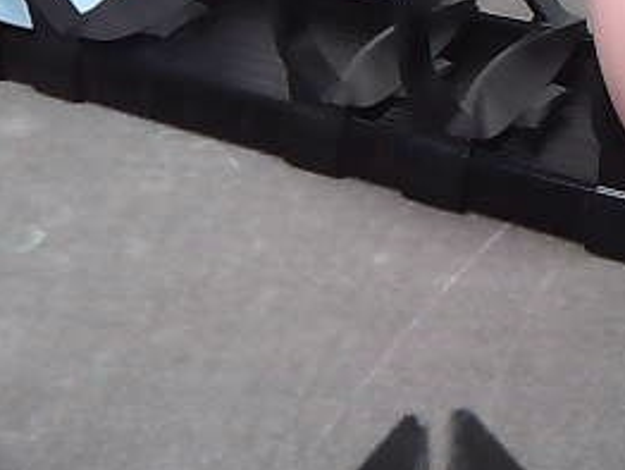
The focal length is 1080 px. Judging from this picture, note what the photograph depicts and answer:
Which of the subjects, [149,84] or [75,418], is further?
[149,84]

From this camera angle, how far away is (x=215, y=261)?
35.3cm

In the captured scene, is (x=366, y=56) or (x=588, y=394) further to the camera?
(x=366, y=56)

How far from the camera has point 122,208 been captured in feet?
1.25

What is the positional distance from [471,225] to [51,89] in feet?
0.63

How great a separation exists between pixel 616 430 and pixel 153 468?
120mm

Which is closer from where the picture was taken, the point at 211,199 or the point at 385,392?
the point at 385,392

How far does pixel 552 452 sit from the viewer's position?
0.28m

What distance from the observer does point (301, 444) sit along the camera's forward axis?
0.936ft

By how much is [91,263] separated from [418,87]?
121 mm

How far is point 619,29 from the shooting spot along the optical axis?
0.27m

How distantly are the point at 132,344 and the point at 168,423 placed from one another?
1.39 inches

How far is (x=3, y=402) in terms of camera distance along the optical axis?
30.9 centimetres

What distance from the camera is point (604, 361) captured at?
0.984 ft

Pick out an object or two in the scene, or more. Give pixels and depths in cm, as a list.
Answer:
- black rack (437, 137): 36.2 cm

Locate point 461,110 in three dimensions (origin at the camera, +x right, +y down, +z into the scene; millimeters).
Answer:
(52, -43, 371)

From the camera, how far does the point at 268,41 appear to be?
471mm

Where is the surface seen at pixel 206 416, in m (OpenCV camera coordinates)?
(-0.028, 0.048, 0.297)
